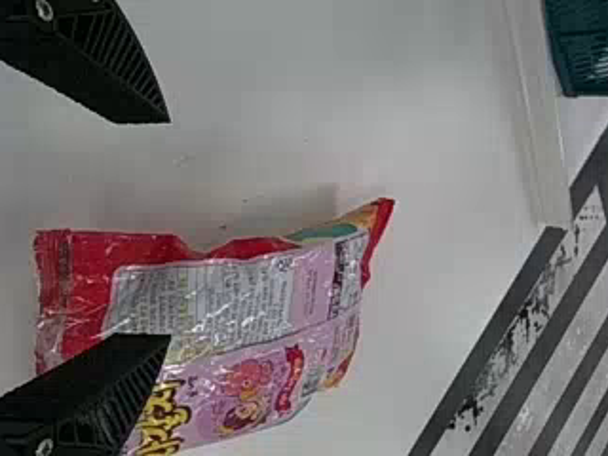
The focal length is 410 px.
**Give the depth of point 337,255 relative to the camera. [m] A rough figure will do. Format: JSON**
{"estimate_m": 0.27}

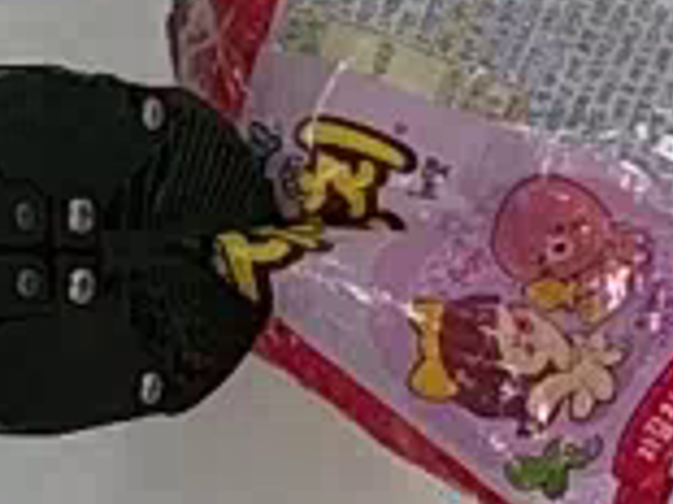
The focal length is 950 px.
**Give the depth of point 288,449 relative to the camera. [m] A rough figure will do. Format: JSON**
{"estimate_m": 0.28}

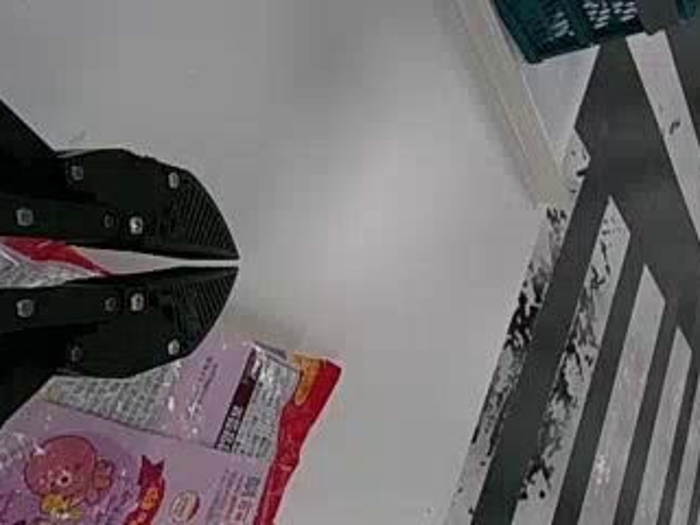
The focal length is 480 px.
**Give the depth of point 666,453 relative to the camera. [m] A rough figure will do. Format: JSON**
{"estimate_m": 3.46}

